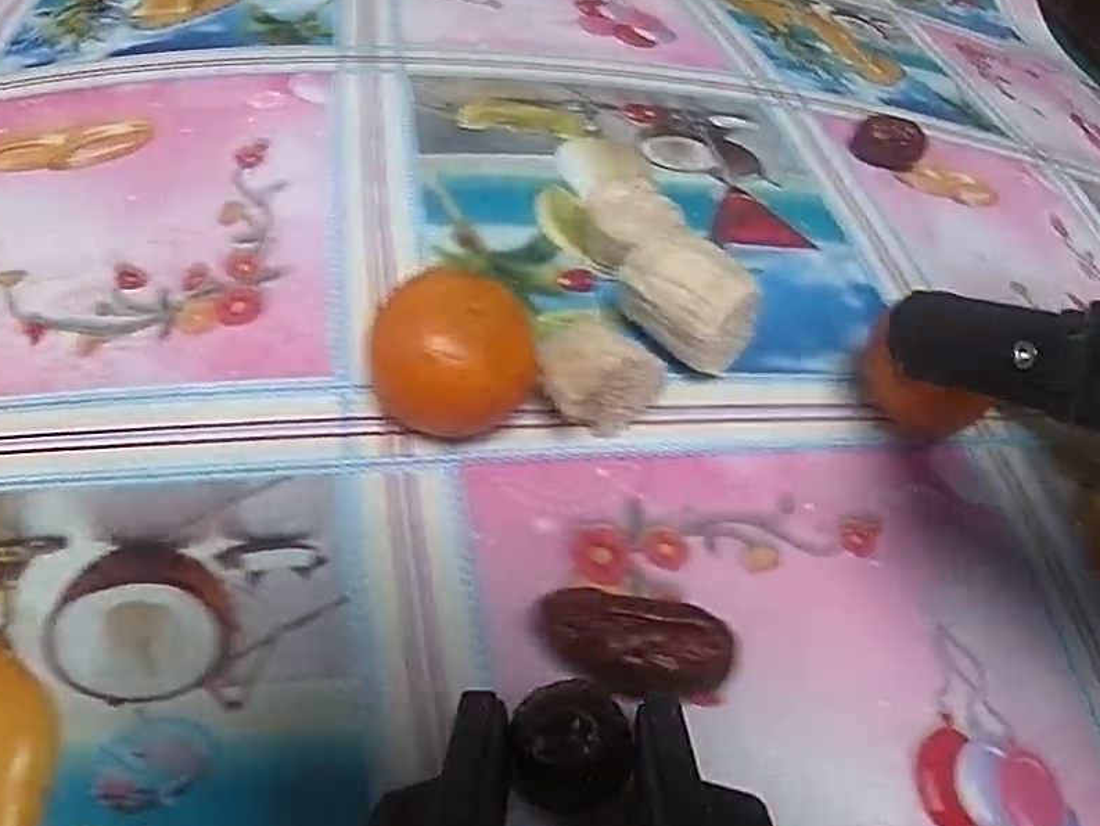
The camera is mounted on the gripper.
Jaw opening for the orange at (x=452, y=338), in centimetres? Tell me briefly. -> The width of the orange at (x=452, y=338) is 3.0cm.
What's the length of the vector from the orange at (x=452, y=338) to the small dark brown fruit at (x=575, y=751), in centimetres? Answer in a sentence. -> The actual distance between the orange at (x=452, y=338) and the small dark brown fruit at (x=575, y=751) is close to 7.4cm.
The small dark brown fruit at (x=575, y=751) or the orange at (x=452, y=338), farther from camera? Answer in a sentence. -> Out of the small dark brown fruit at (x=575, y=751) and the orange at (x=452, y=338), the one further from the camera is the orange.
